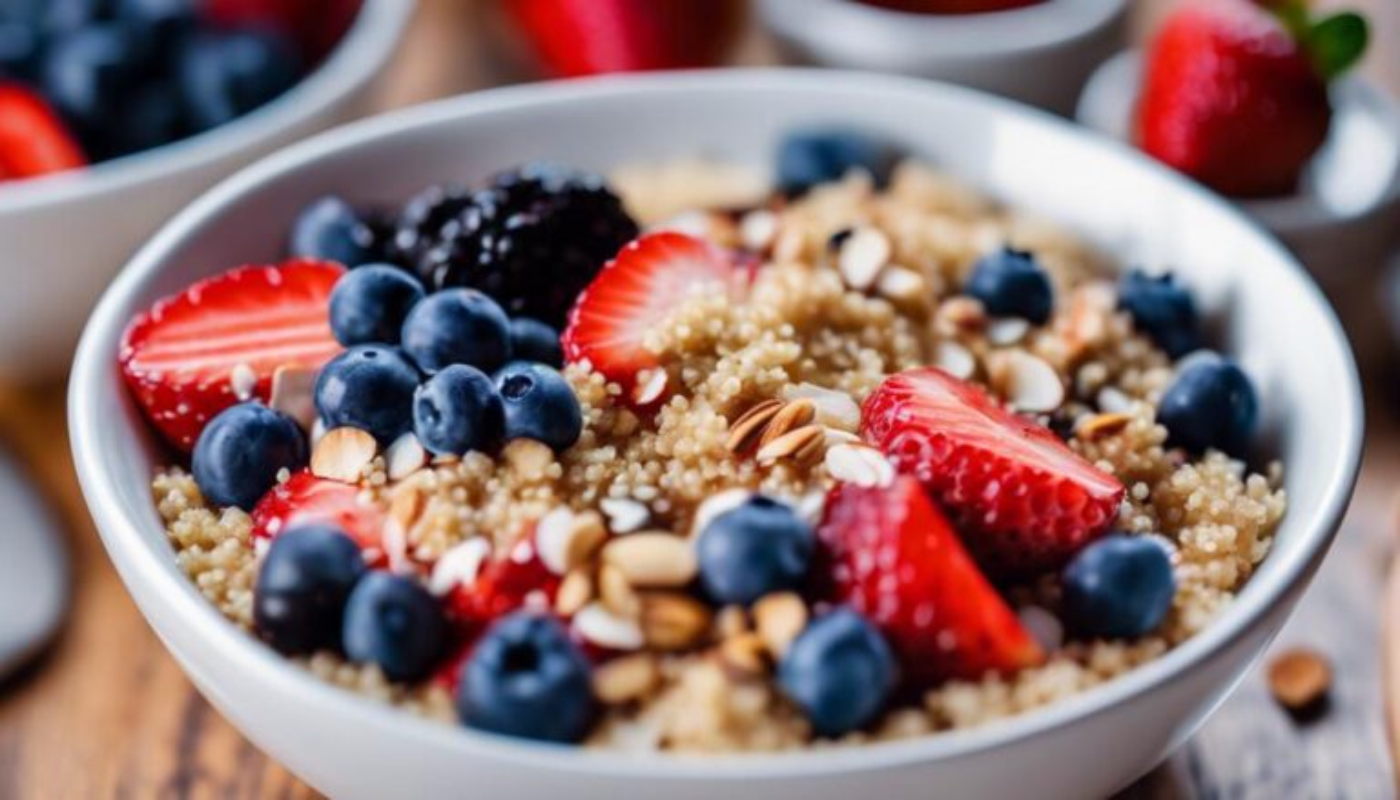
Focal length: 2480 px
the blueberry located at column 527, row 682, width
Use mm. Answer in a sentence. The blueberry located at column 527, row 682 is approximately 14mm in width.
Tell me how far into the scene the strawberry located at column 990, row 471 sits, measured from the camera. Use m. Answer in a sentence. The estimated depth of the strawberry located at column 990, row 471 from the camera is 0.281m.
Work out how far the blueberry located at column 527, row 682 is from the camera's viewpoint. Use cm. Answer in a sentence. In camera coordinates, the blueberry located at column 527, row 682 has a depth of 25.7cm.
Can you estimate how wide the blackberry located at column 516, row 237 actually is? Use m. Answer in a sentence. The blackberry located at column 516, row 237 has a width of 0.019m.
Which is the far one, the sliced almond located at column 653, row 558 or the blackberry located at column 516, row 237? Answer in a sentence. Of the pair the sliced almond located at column 653, row 558 and the blackberry located at column 516, row 237, the one farther out is the blackberry.
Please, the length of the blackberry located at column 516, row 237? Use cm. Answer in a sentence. Physically, the blackberry located at column 516, row 237 is about 3.1cm in length.
